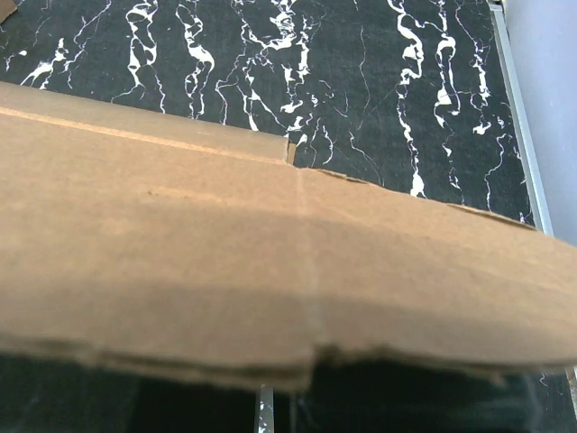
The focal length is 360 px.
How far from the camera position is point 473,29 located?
0.396 m

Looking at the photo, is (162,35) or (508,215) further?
(162,35)

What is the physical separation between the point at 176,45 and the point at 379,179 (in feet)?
0.765

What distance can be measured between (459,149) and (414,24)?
157mm

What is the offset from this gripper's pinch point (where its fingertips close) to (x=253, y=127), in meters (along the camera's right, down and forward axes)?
(-0.024, -0.100, 0.171)

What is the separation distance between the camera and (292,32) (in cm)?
36.4

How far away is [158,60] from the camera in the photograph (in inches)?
13.13

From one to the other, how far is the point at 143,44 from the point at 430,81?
11.33 inches

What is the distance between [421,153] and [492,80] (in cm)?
13.3

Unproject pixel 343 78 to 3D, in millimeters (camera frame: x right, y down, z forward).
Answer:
(54, -141, 351)

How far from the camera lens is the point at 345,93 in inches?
13.59

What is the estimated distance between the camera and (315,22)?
1.222 ft

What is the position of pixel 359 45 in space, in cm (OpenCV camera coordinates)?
(7.3, -18.2, 36.8)

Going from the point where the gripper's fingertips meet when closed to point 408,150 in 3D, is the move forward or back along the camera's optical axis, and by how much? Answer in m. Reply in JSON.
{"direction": "forward", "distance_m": 0.182}

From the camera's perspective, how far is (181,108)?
31.9 cm

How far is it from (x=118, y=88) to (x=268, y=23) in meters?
0.164

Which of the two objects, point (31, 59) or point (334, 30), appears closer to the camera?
point (31, 59)

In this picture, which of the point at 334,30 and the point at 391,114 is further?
the point at 334,30

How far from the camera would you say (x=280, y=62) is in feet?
1.145

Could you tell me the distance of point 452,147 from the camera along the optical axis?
33.8cm

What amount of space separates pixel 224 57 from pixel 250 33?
0.040 m

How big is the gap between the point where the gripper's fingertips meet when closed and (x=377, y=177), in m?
0.197

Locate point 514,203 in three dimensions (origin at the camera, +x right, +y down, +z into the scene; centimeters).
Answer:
(20.8, -1.5, 32.5)

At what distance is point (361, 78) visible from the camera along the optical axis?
0.354 metres

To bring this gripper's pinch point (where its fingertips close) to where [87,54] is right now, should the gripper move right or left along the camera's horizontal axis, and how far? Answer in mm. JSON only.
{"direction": "left", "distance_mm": 180}
